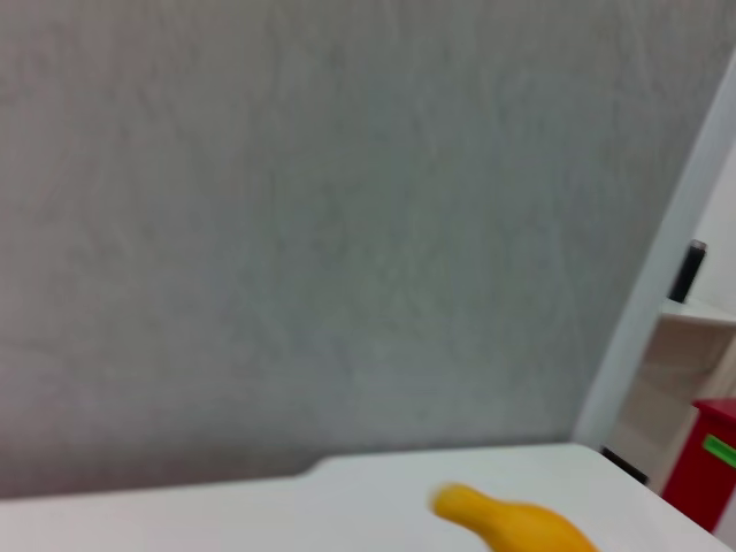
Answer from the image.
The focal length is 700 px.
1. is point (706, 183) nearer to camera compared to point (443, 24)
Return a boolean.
False
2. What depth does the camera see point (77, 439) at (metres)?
Approx. 0.496 metres.
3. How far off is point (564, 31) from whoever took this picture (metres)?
Approx. 0.573 metres.
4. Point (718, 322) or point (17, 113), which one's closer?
Point (17, 113).
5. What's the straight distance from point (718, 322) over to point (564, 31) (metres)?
Approx. 1.631 metres.
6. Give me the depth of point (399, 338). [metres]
Approx. 0.612 metres.
